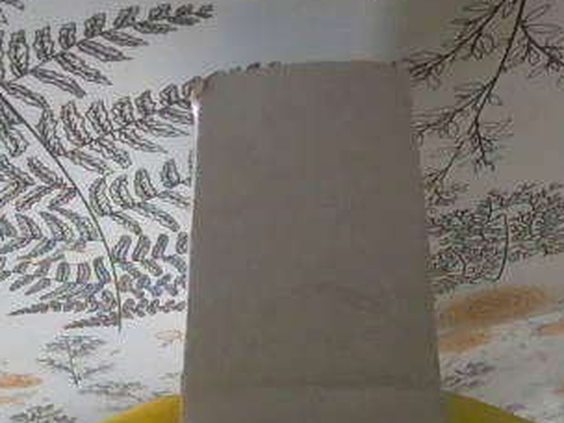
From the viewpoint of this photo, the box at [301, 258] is three inches away.
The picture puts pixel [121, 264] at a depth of seven inches.
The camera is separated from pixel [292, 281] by three inches.
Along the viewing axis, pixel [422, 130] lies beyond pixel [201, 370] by two inches.
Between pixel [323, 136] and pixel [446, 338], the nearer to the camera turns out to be pixel [323, 136].
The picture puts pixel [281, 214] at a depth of three inches.
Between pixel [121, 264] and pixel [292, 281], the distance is four inches.
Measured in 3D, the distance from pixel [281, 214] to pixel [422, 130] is two inches.
